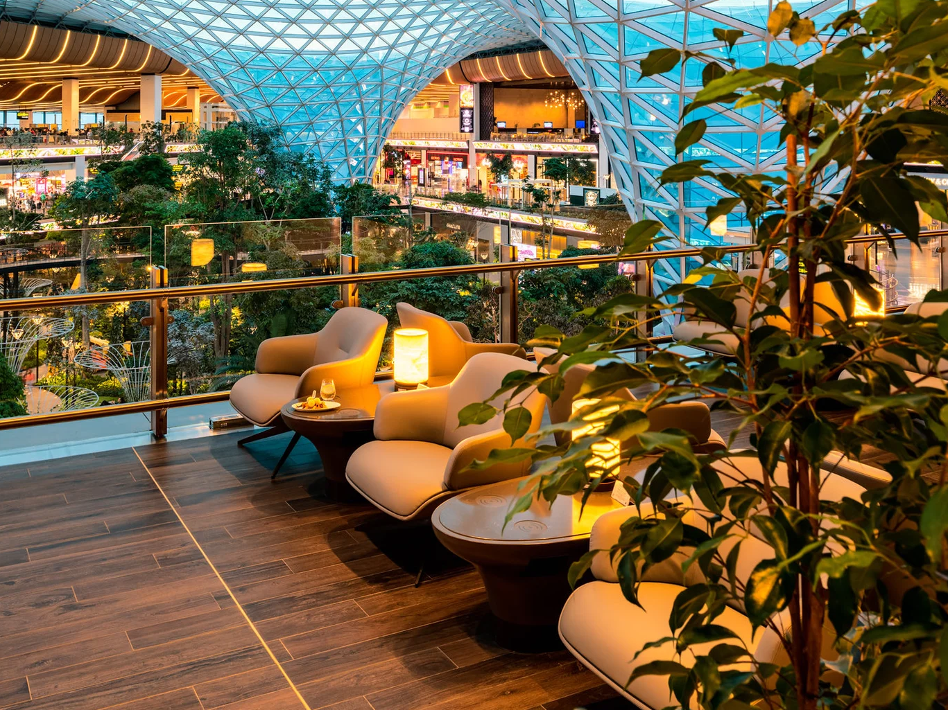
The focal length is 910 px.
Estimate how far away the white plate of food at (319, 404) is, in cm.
644.5
